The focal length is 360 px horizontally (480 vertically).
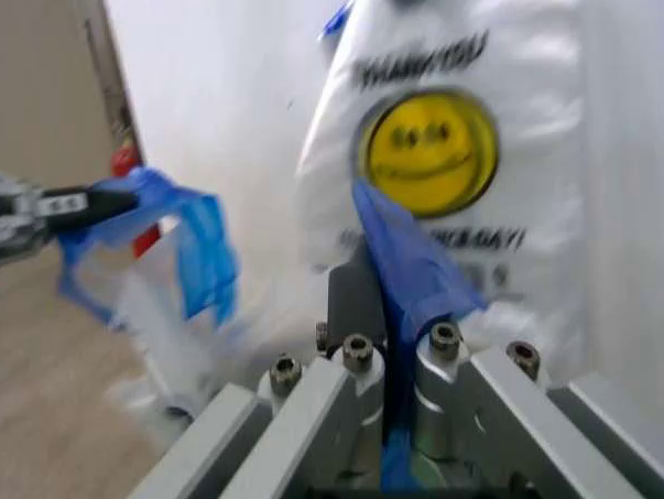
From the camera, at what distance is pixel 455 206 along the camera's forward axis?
0.424 meters

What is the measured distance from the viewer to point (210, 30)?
648 mm

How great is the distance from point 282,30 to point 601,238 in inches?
18.72

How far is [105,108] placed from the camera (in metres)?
1.942

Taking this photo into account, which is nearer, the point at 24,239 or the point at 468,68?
the point at 24,239

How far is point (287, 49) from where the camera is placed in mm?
557

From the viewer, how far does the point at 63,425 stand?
2.722ft

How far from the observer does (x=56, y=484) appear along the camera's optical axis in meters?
0.695

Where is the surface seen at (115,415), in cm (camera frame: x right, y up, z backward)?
(-50.1, -28.8, -82.2)

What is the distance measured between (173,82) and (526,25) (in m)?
0.678

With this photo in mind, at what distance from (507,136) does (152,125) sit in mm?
790

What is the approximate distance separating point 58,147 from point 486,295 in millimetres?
2146

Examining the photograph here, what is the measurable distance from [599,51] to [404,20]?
193 mm

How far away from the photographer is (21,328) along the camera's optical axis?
1330 millimetres

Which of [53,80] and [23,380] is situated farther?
[53,80]

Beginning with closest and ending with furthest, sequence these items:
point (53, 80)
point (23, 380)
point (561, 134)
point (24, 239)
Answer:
point (24, 239) → point (561, 134) → point (23, 380) → point (53, 80)

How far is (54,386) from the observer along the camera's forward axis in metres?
0.974

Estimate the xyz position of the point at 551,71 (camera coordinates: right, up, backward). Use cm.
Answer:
(21.0, 12.8, -33.6)

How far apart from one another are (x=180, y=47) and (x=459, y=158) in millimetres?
588

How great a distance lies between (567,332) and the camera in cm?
37.0

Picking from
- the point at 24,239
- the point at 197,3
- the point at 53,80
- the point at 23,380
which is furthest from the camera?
the point at 53,80

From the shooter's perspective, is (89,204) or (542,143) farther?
(542,143)

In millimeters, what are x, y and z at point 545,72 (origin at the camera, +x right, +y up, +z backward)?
(207, 128, -339)
